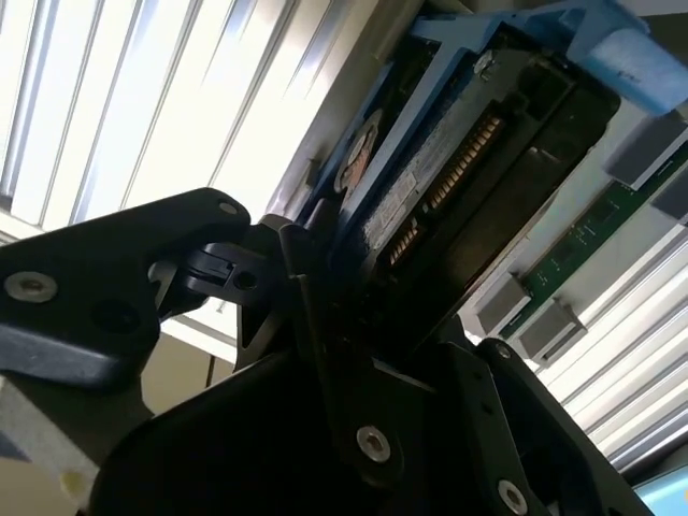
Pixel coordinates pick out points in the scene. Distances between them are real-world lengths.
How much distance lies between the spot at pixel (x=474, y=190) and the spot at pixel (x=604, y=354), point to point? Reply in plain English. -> A straight line from the spot at pixel (x=474, y=190) to the spot at pixel (x=604, y=354) would be 27.3 centimetres long.
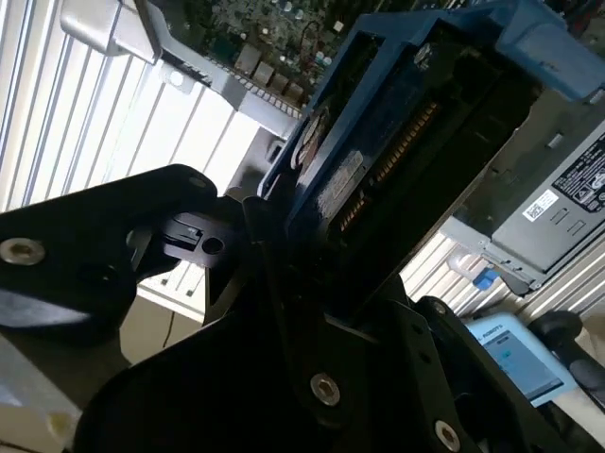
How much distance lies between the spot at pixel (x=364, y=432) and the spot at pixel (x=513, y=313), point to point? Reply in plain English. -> A straight line from the spot at pixel (x=364, y=432) to the spot at pixel (x=513, y=313) would be 58.5 centimetres long.
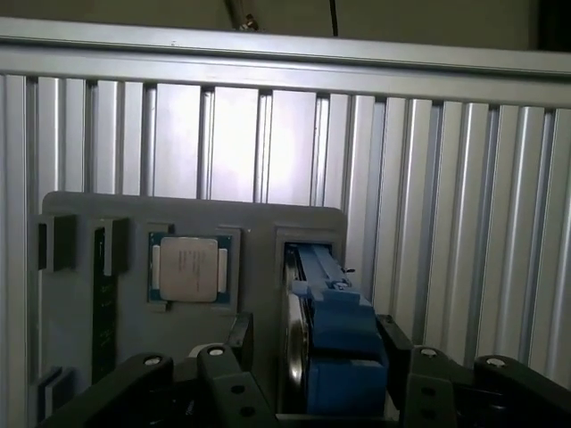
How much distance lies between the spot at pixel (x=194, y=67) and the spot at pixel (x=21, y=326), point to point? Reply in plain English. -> A straight line from the spot at pixel (x=194, y=67) to the spot at pixel (x=21, y=326) would be 21.8 centimetres long.
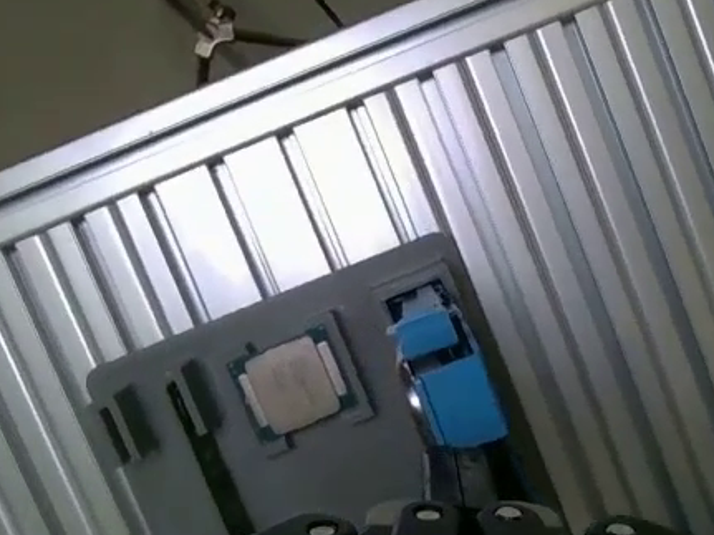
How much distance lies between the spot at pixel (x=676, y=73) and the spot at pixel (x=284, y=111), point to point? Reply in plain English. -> A straight line from the spot at pixel (x=676, y=73) to the spot at pixel (x=284, y=111) would be 20.6 centimetres long.
